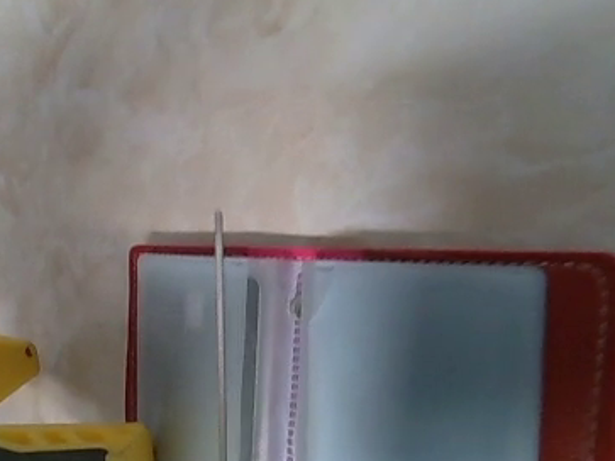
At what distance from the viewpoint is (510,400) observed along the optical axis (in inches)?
5.53

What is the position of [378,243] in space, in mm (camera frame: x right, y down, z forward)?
(17, 3, 168)

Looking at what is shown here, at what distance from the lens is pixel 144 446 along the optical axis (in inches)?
7.78

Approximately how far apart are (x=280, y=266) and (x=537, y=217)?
0.239 ft

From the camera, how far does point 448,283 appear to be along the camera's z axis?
154 millimetres

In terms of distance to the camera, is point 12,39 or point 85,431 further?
point 12,39

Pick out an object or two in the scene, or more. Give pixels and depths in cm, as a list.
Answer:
- open wallet (429,412): 15.1 cm

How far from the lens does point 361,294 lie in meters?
0.169

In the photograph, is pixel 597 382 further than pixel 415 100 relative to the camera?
No

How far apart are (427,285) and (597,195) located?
40 millimetres

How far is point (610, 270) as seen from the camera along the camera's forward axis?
13.2 centimetres

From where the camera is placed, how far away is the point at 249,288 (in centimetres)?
19.6

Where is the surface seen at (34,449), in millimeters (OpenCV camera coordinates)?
(-70, 56, 161)

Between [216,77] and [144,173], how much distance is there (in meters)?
0.047

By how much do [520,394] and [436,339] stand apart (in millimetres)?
22

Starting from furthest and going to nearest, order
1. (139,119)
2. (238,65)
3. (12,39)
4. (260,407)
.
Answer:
1. (12,39)
2. (139,119)
3. (238,65)
4. (260,407)

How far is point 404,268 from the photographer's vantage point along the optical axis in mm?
162

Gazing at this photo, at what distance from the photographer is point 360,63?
17.9 cm
